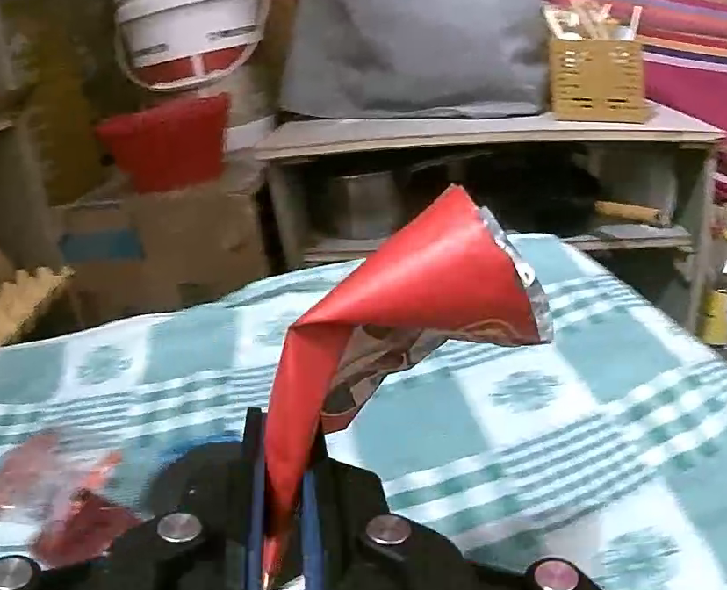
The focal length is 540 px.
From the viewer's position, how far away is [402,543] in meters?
0.072

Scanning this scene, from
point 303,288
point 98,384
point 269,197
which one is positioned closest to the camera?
point 98,384

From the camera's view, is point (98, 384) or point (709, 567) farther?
point (98, 384)

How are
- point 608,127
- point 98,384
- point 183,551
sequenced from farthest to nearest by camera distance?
point 608,127
point 98,384
point 183,551

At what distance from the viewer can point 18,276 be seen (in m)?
0.758

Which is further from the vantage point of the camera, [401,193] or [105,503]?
[401,193]

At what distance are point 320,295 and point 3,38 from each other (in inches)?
25.08

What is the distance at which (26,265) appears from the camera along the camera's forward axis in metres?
0.772

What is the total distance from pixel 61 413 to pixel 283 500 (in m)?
0.364

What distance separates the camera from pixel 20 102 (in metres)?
0.649

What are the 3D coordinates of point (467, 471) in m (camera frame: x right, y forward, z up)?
(0.061, 0.294, -0.099)

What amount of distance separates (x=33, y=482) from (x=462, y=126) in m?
0.742

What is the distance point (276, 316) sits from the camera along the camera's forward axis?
46.5cm

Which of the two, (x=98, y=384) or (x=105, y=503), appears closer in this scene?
(x=105, y=503)

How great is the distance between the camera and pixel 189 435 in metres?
0.341

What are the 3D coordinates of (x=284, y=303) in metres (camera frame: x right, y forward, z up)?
(-0.069, 0.474, -0.007)

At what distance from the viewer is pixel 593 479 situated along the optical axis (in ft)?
0.892

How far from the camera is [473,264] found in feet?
0.279

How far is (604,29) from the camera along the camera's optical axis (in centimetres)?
74.1

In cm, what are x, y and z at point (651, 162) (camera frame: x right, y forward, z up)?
(50.9, 83.3, 22.4)

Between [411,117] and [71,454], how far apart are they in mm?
771

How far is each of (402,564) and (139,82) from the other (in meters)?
1.054

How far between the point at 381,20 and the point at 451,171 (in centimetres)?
40.2
